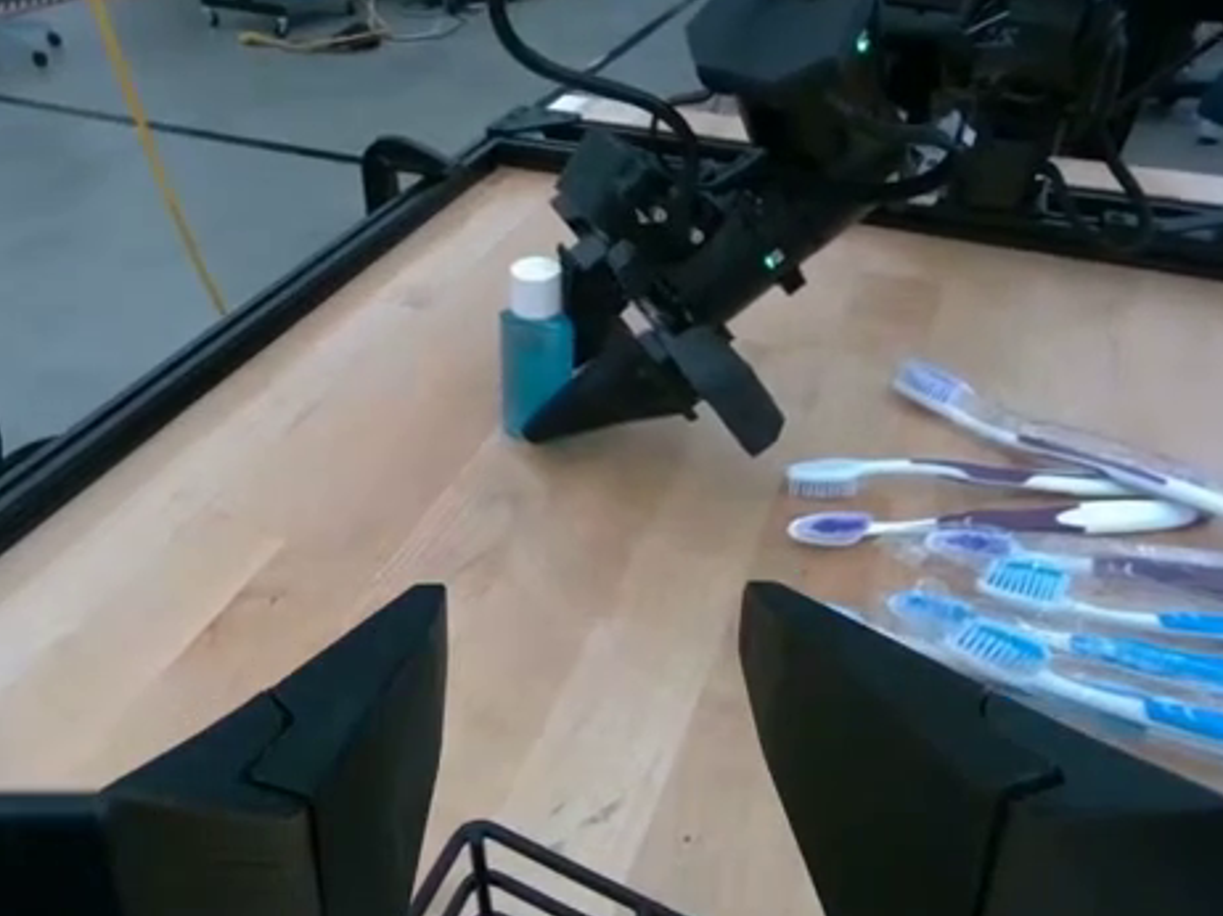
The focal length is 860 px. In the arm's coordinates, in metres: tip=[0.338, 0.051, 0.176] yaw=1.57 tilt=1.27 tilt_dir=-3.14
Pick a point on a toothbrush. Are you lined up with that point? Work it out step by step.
Toothbrush: pixel (1105, 517)
Spot straight below the gripper: below the image
Error right in the image ~ 0.238 m
Error up in the image ~ 0.195 m
Image right, in the arm's axes = (cos(yaw), sin(yaw)) = (cos(1.57), sin(1.57)) = (0.001, 1.000)
Image up, in the arm's axes = (-sin(yaw), cos(yaw)) = (-1.000, 0.001)
Move = error right * image right + error up * image up = 0.238 * (0.001, 1.000) + 0.195 * (-1.000, 0.001) = (-0.195, 0.238) m
New position = tip + move = (0.338, 0.051) + (-0.195, 0.238) = (0.143, 0.289) m
Length of the move = sqrt((-0.195)**2 + 0.238**2) = 0.308 m
Lined up (within 0.02 m)? 0.308 >= 0.02, so no
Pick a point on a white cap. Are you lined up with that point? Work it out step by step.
White cap: pixel (536, 271)
Spot straight below the gripper: below the image
Error right in the image ~ -0.001 m
Error up in the image ~ 0.269 m
Image right, in the arm's axes = (cos(yaw), sin(yaw)) = (cos(1.57), sin(1.57)) = (0.001, 1.000)
Image up, in the arm's axes = (-sin(yaw), cos(yaw)) = (-1.000, 0.001)
Move = error right * image right + error up * image up = -0.001 * (0.001, 1.000) + 0.269 * (-1.000, 0.001) = (-0.269, -0.001) m
New position = tip + move = (0.338, 0.051) + (-0.269, -0.001) = (0.069, 0.050) m
Length of the move = sqrt((-0.269)**2 + (-0.001)**2) = 0.269 m
Lined up (within 0.02 m)? 0.269 >= 0.02, so no
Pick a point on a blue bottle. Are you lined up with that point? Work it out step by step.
Blue bottle: pixel (536, 324)
Spot straight below the gripper: below the image
Error right in the image ~ -0.001 m
Error up in the image ~ 0.257 m
Image right, in the arm's axes = (cos(yaw), sin(yaw)) = (cos(1.57), sin(1.57)) = (0.001, 1.000)
Image up, in the arm's axes = (-sin(yaw), cos(yaw)) = (-1.000, 0.001)
Move = error right * image right + error up * image up = -0.001 * (0.001, 1.000) + 0.257 * (-1.000, 0.001) = (-0.257, -0.001) m
New position = tip + move = (0.338, 0.051) + (-0.257, -0.001) = (0.081, 0.050) m
Length of the move = sqrt((-0.257)**2 + (-0.001)**2) = 0.257 m
Lined up (within 0.02 m)? 0.257 >= 0.02, so no
